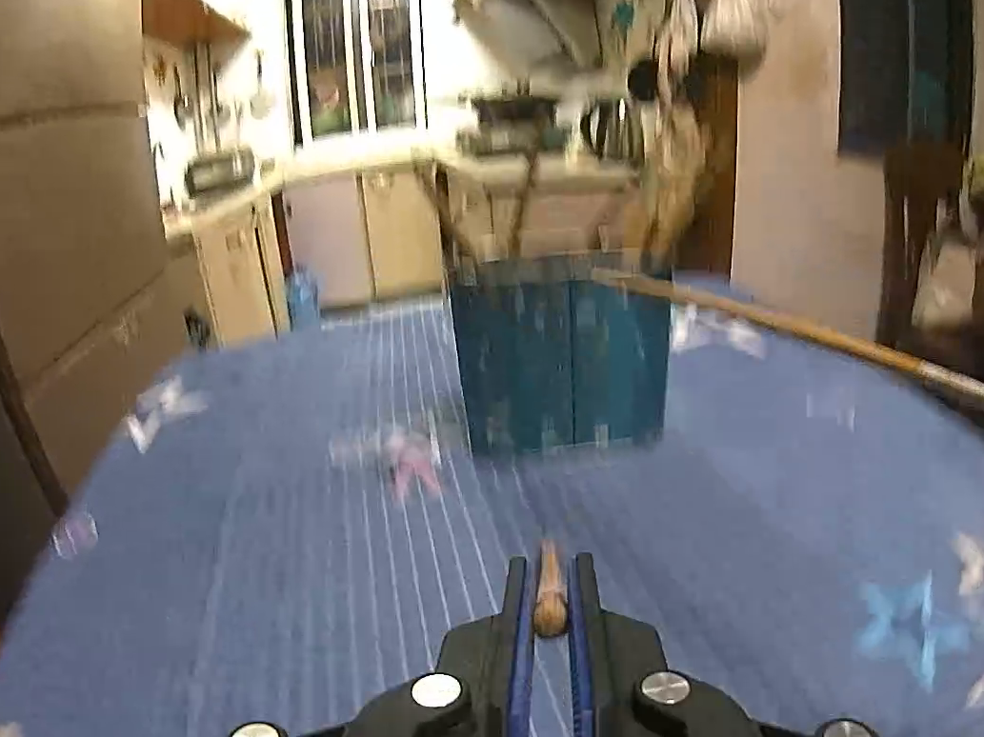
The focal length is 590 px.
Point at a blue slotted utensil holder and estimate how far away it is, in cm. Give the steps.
Pixel: (560, 362)
Endpoints: (458, 366), (670, 343)
Size in pixels = sqrt((670 - 458)**2 + (366 - 343)**2) = 213 px
Actual size ~ 14.6 cm
Distance = focal length * actual size / size in pixels = 590 * 14.6 / 213 = 40.4 cm
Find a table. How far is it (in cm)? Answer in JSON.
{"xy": [262, 568], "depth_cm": 32.2}
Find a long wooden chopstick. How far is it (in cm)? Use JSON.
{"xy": [548, 604], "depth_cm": 11.2}
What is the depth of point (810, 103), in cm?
125.6
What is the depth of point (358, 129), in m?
2.923
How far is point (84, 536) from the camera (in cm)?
34.3
